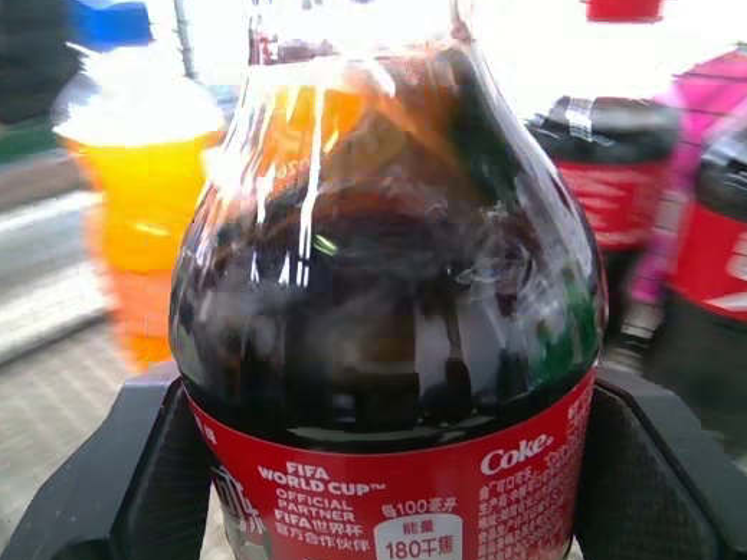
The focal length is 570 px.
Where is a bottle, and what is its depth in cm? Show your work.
Location: (359, 514)
Opposite edges: (173, 348), (599, 348)
Size in pixels = 599 − 173 = 426 px
True size ≈ 5.1 cm
Depth = focal length × true size ÷ size in pixels = 570 × 5.1 ÷ 426 = 6.8 cm
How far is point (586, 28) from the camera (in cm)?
19.8
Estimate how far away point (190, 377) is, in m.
0.070
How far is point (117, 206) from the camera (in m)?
0.217
